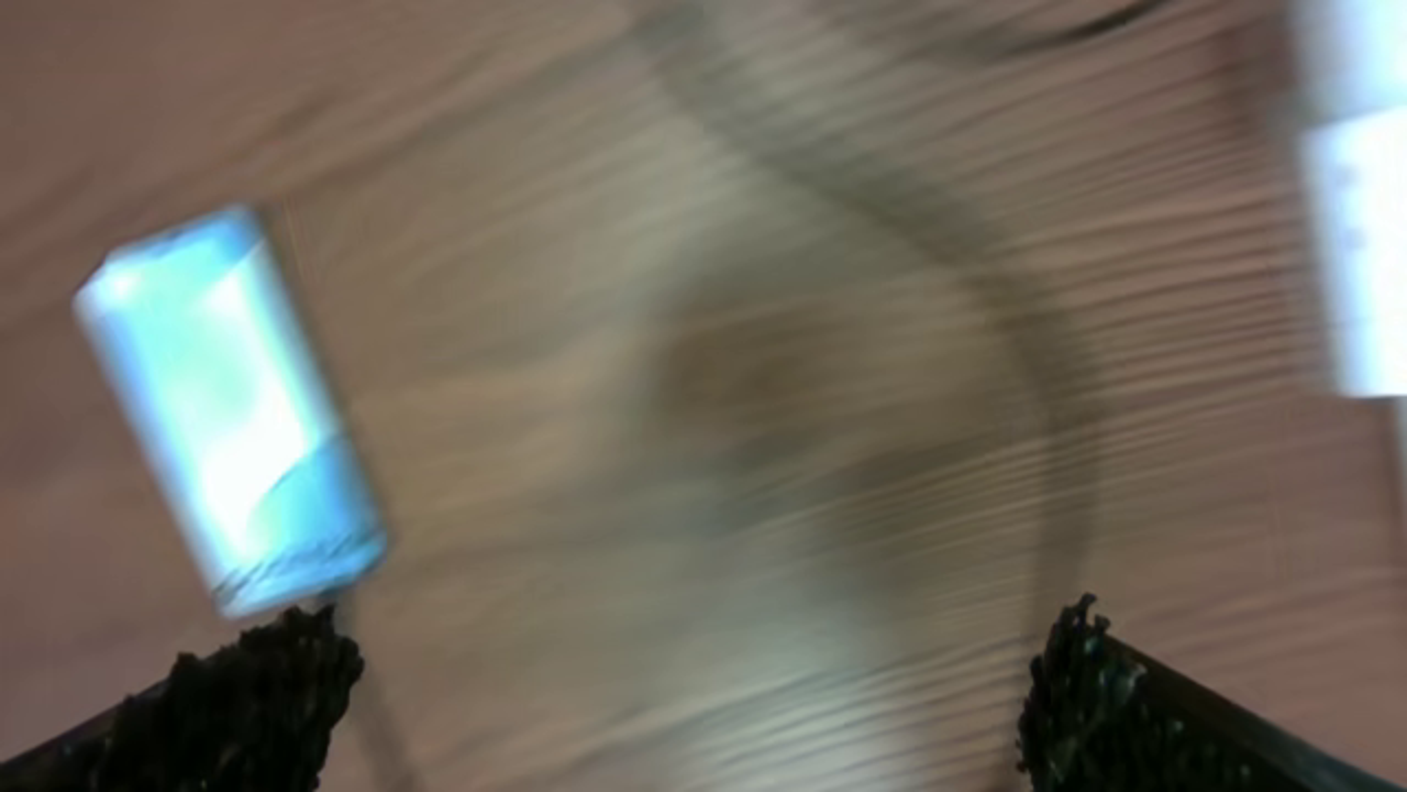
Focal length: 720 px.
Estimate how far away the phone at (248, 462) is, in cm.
30.7
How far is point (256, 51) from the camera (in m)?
0.281
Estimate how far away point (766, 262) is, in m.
0.282
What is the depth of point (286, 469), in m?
0.305
